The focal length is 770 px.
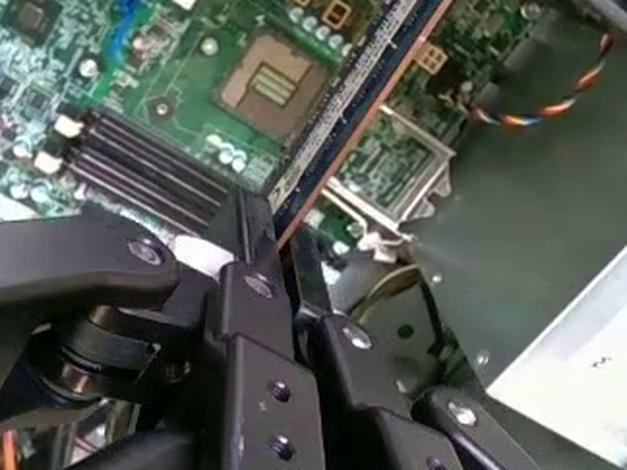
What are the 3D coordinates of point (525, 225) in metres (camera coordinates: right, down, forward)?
(0.083, -0.003, 0.313)

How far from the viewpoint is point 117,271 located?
0.321ft

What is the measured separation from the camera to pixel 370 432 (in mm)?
99

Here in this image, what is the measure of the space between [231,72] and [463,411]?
10.63 inches

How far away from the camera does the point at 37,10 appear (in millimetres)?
332

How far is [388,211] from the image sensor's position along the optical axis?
38.0 cm

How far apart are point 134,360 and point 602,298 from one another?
209 mm

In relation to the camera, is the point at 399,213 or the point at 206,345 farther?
the point at 399,213

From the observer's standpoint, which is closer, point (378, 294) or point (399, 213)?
point (399, 213)

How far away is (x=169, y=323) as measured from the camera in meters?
0.104

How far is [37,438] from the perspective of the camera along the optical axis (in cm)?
41.4

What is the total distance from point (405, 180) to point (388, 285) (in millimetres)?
66

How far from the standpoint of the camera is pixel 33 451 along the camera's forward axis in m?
0.405

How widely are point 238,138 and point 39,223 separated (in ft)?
0.922

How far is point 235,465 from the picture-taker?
75 millimetres

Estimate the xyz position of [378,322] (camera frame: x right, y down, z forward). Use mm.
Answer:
(36, 50, 445)

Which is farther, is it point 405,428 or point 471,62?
point 471,62

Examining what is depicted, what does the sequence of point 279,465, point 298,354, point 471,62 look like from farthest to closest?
point 471,62
point 298,354
point 279,465

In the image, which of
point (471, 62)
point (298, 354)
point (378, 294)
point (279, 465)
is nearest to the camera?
point (279, 465)

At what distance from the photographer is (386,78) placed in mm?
138

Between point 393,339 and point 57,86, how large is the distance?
9.26 inches

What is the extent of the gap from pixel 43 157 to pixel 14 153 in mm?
24

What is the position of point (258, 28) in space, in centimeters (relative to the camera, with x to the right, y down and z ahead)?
(-2.6, -9.4, 35.2)
